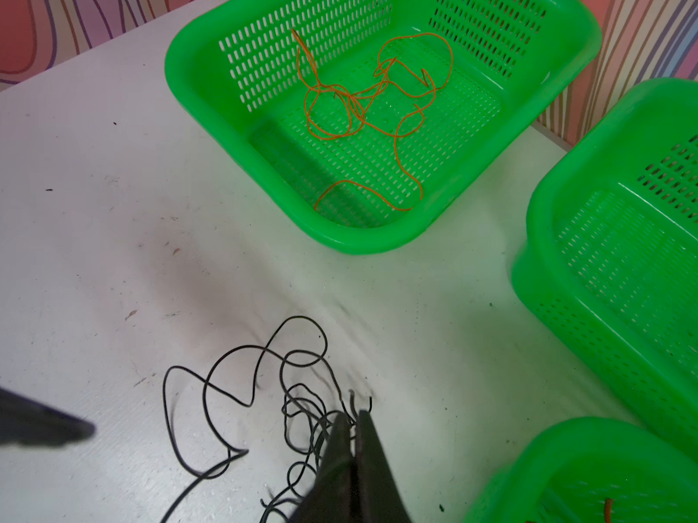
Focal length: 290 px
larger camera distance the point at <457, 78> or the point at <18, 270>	The point at <457, 78>.
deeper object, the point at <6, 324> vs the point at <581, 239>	The point at <581, 239>.
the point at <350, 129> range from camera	340 millimeters.
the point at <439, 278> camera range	288 millimeters.
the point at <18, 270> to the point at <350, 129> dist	350 millimeters.
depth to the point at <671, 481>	155 millimeters.
